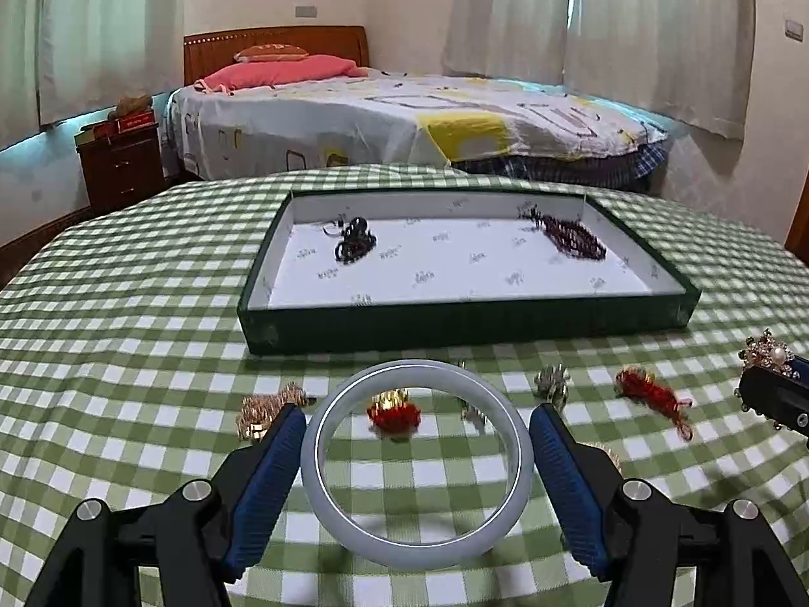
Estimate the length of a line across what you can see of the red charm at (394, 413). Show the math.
Physical size ≈ 2.3 cm
Opposite edges: (375, 427), (413, 401)
Size in the image = √((413 - 375)² + (427 - 401)²) = 46 px
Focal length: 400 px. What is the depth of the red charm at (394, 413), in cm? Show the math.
Distance = focal length · physical size / size in the image = 400 · 2.3 / 46 = 20.0 cm
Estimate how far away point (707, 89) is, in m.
1.140
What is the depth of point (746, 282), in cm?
35.9
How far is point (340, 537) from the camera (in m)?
0.091
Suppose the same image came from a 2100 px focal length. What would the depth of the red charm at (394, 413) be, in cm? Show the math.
Distance = focal length · physical size / size in the image = 2100 · 2.3 / 46 = 105.0 cm
